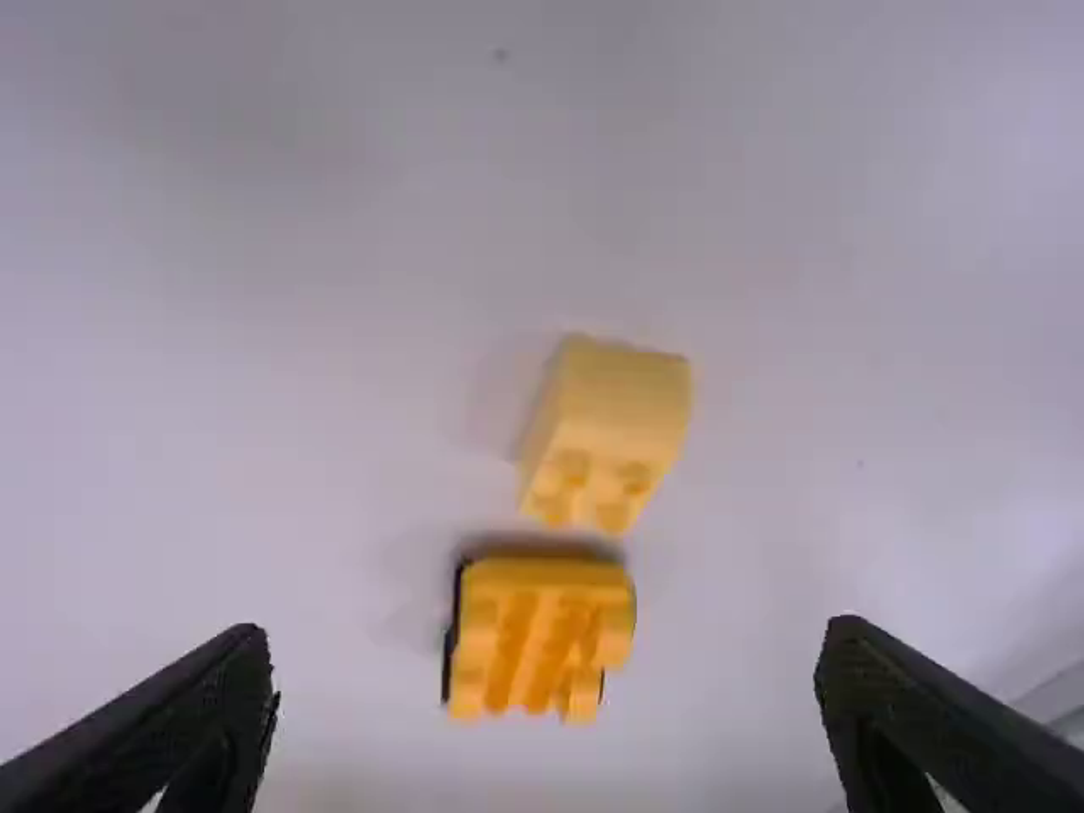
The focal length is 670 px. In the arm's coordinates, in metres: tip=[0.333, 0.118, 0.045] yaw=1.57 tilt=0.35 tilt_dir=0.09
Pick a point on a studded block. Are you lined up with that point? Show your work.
Studded block: pixel (617, 407)
Going straight down, the gripper lands at: (534, 314)
Offset right in the picture ≈ 0.018 m
Offset up in the picture ≈ -0.018 m
Picture right, in the arm's axes = (cos(yaw), sin(yaw)) = (cos(1.57), sin(1.57)) = (0.001, 1.000)
Picture up, in the arm's axes = (-sin(yaw), cos(yaw)) = (-1.000, 0.001)
Move = offset right × picture right + offset up × picture up = 0.018 × (0.001, 1.000) + (-0.018) × (-1.000, 0.001) = (0.018, 0.018) m
New position = tip + move = (0.333, 0.118) + (0.018, 0.018) = (0.351, 0.136) m
Length of the move = √(0.018² + 0.018²) = 0.025 m
Lined up (within 0.02 m)? 0.025 ≥ 0.02, so no
